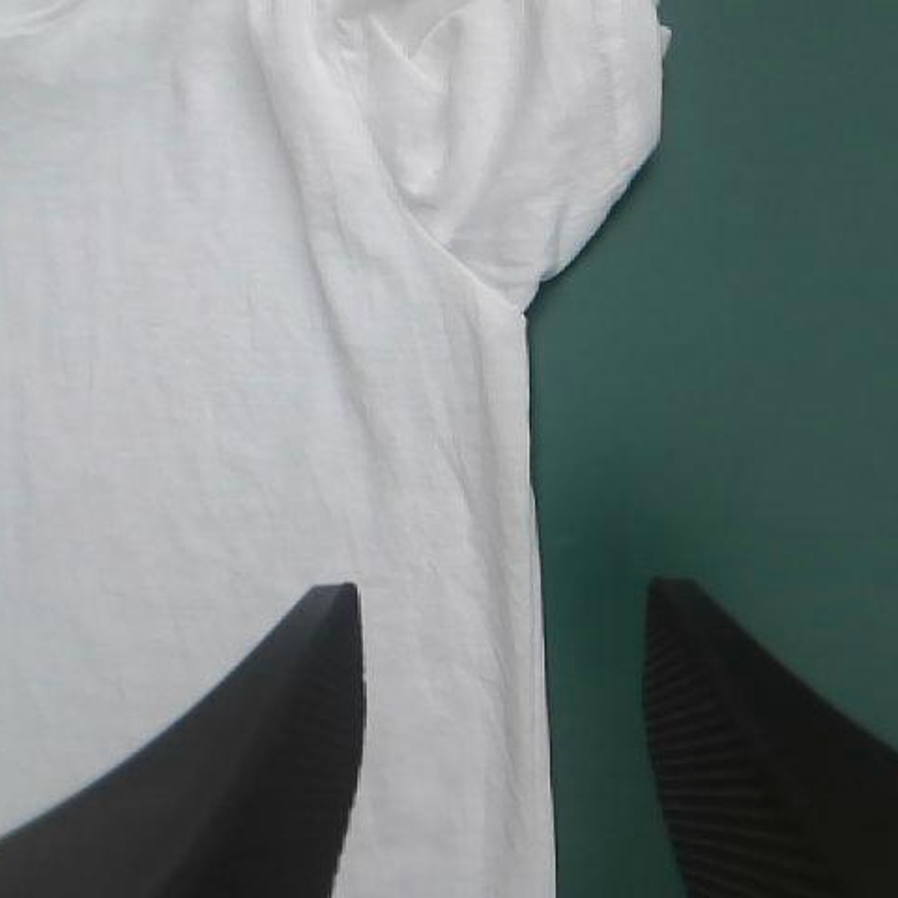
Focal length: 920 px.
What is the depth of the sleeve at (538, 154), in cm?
32.8
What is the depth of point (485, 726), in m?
0.306
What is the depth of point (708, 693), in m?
0.091
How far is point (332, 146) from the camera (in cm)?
33.7
